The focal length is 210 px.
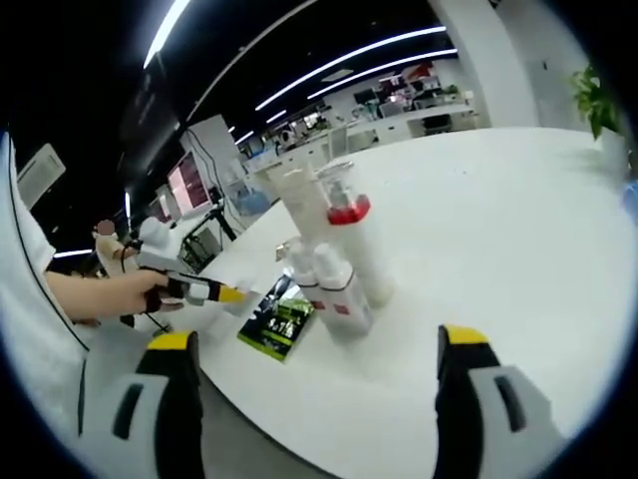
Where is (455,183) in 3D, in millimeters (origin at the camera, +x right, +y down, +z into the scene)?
(315, -125, 390)

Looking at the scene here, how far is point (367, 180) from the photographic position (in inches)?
25.07

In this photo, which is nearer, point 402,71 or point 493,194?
point 493,194

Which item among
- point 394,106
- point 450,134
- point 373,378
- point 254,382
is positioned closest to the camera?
point 373,378

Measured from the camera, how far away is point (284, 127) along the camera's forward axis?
4.917 meters

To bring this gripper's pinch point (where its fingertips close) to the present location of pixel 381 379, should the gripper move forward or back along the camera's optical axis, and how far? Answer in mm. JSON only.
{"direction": "forward", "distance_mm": 31}

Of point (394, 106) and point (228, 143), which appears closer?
point (394, 106)

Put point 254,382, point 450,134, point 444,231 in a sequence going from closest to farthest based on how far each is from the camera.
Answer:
point 254,382
point 444,231
point 450,134

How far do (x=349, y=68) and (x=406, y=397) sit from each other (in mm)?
5947

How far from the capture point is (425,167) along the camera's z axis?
53.7 centimetres

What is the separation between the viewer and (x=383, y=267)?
216 mm

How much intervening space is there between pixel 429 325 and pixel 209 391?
12.00 inches

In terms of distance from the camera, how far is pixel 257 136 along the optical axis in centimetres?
493.1

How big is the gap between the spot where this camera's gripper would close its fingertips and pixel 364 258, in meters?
0.091

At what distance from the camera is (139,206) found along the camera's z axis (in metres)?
3.271

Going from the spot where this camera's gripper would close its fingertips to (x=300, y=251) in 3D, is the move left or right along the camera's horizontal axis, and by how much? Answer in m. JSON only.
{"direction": "left", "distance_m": 0.027}

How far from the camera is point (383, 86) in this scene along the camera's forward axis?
3.655 metres

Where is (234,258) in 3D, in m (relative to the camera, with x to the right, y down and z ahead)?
(-0.235, 0.060, 0.565)

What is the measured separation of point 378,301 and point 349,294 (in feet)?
0.240

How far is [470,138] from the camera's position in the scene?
0.609 m

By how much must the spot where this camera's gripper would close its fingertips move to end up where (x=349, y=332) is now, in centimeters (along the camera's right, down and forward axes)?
(2.6, 5.3, 9.3)

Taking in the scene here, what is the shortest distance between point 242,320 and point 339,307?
20.8cm

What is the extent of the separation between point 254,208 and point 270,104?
317.5 cm

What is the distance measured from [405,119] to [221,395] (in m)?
2.603

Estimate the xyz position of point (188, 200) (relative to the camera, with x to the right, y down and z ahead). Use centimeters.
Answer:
(-54.8, -16.2, 76.4)

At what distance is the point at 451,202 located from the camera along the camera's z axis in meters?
0.340

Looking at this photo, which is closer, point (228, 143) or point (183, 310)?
point (183, 310)
